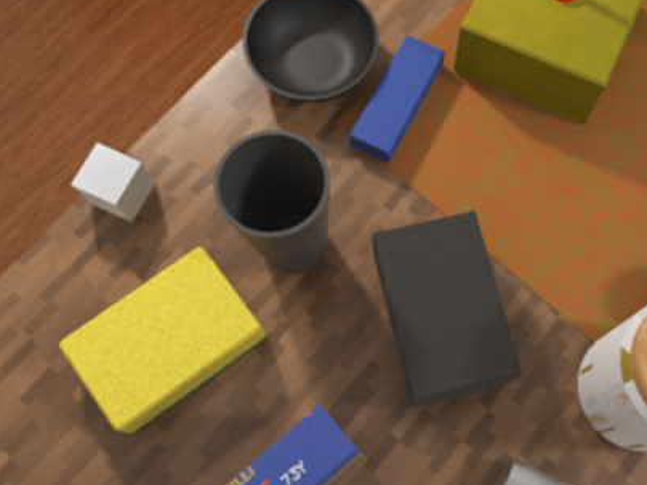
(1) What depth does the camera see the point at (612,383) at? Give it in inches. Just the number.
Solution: 16.6
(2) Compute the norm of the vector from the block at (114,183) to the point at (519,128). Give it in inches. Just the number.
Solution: 12.0
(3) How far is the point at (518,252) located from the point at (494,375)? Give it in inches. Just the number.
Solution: 4.5
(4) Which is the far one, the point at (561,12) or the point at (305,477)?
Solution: point at (561,12)
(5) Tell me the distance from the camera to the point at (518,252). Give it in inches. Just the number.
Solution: 21.2
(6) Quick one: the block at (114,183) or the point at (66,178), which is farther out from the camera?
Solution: point at (66,178)
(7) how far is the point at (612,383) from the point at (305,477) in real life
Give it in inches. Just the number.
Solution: 7.4
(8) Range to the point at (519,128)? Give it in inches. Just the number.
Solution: 22.5
